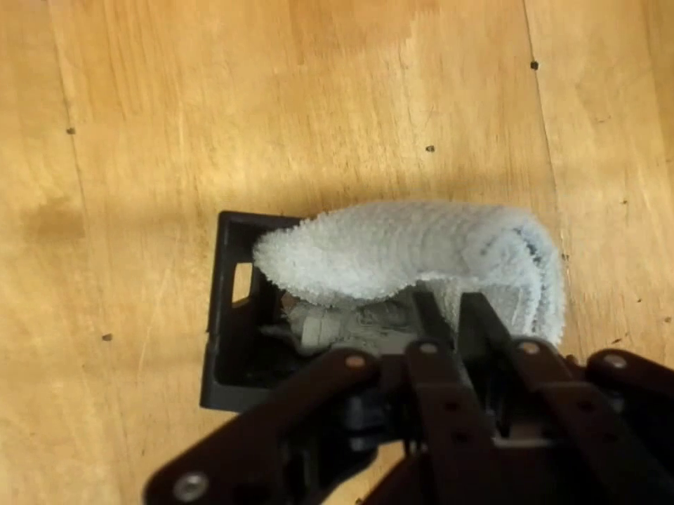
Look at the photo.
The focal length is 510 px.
Q: Let me know the depth of pixel <599, 450>. Tell me briefly.
A: The camera is 0.078 metres from pixel <599, 450>.
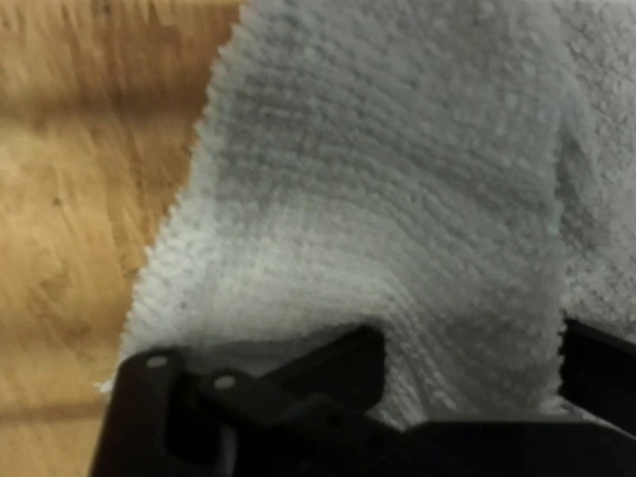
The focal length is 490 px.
Q: Let me know the depth of pixel <346, 317>. Tell me briefly.
A: The camera is 0.133 metres from pixel <346, 317>.
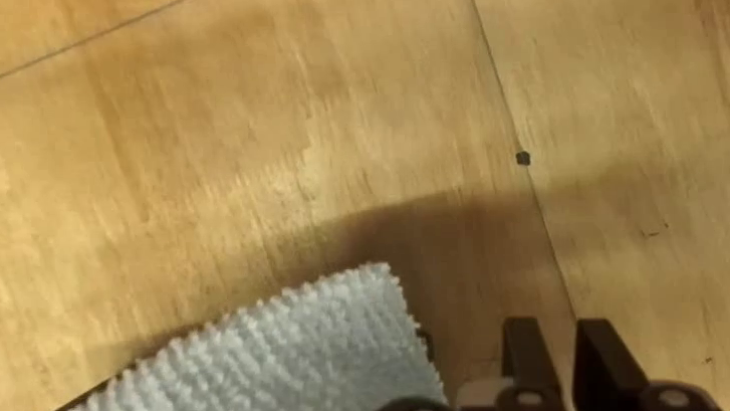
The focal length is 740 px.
Q: Let me know the depth of pixel <616, 374>. Tell me briefly.
A: The camera is 0.130 metres from pixel <616, 374>.
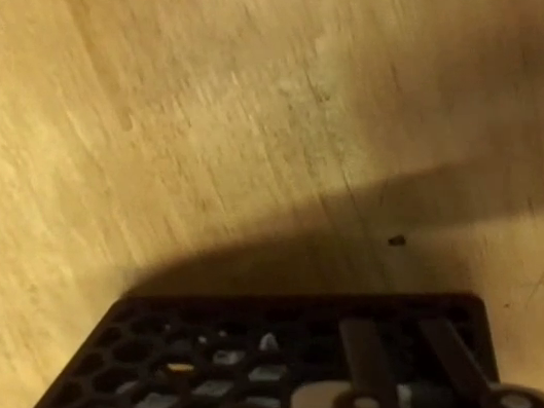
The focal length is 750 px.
Q: Let me know the depth of pixel <312, 274>. Tell me briefly.
A: The camera is 0.271 metres from pixel <312, 274>.
